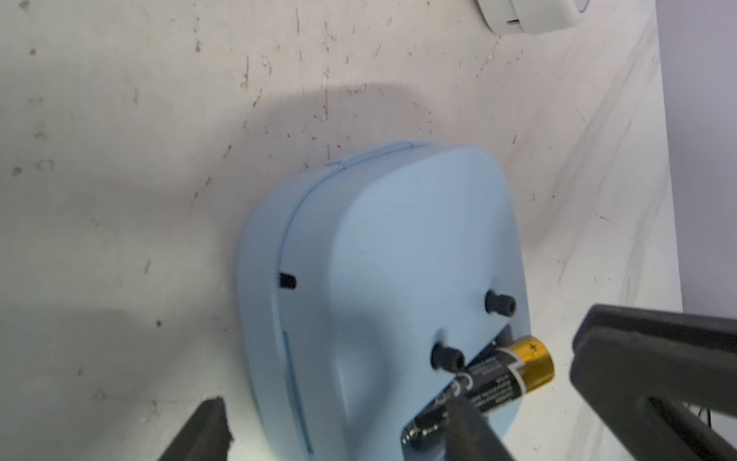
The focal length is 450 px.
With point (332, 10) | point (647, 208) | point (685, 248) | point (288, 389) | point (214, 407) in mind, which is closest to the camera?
point (214, 407)

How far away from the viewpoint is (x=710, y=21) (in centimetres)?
49.2

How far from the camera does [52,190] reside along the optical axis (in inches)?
3.57

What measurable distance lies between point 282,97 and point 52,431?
9.4cm

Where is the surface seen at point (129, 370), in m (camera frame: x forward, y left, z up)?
(0.105, 0.056, -0.030)

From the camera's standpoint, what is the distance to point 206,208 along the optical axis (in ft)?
0.380

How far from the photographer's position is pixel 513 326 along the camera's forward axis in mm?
157

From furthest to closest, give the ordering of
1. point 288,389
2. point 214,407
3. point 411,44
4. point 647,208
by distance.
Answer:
point 647,208
point 411,44
point 288,389
point 214,407

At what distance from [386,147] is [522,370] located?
7.7 cm

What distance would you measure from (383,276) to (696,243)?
0.584 m

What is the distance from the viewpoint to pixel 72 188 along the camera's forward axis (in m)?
0.093

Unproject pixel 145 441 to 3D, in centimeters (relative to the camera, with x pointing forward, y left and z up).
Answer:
(11.0, 5.3, -4.6)

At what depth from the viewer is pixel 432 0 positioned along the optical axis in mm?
183

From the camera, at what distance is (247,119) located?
12.2cm

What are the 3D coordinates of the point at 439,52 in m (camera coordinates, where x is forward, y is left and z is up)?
(0.188, -0.030, 0.072)

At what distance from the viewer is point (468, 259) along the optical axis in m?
0.136

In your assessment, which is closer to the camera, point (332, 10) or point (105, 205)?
point (105, 205)

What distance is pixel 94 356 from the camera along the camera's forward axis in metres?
0.100

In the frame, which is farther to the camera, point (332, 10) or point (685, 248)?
point (685, 248)

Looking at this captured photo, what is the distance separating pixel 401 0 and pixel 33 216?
0.141 m

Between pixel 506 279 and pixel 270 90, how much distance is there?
95mm

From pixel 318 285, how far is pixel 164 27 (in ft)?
0.232

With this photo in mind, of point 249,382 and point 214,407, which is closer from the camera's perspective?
point 214,407
